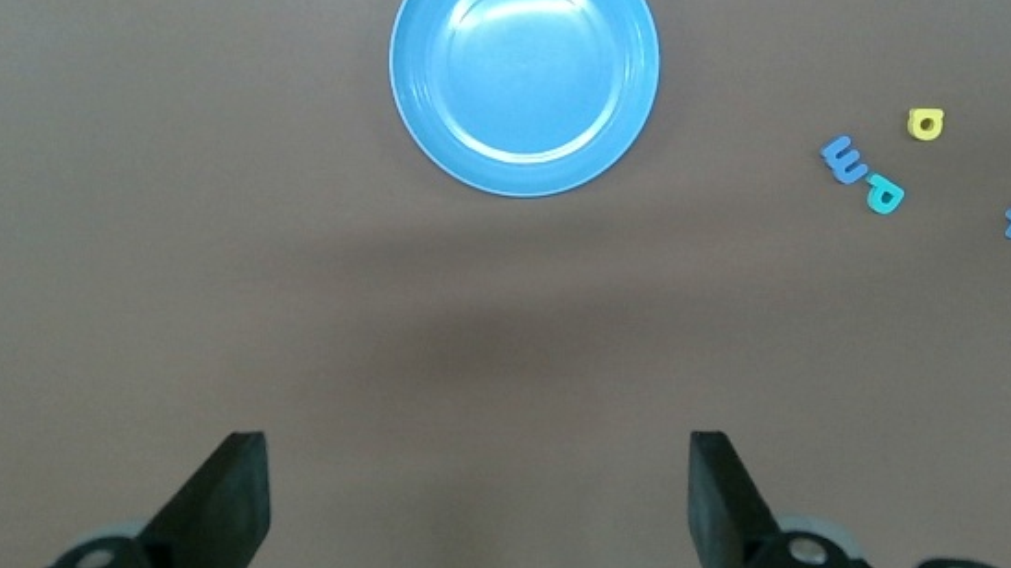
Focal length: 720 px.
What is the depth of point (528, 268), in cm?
57.5
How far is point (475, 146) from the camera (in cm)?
54.6
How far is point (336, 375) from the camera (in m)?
0.58
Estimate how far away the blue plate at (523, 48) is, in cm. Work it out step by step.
Real size ≈ 19.6 cm
Opposite edges: (390, 60), (657, 60)
Size in the image = 657 - 390 = 267 px
Distance from the camera = focal length · real size / size in the image = 720 · 19.6 / 267 = 52.9 cm
